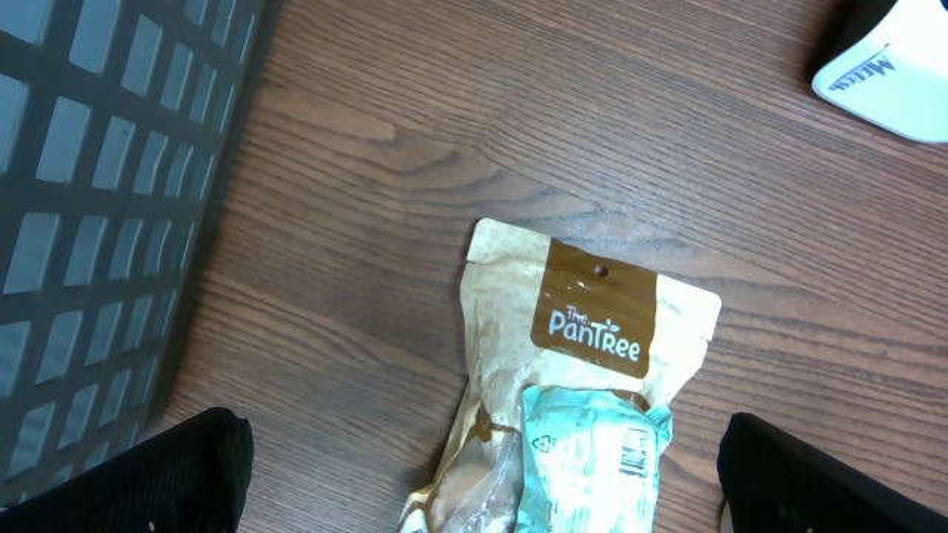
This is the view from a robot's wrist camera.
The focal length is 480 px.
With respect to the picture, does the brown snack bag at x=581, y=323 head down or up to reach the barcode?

down

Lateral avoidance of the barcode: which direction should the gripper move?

left

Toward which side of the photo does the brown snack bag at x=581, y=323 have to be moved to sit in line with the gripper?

left

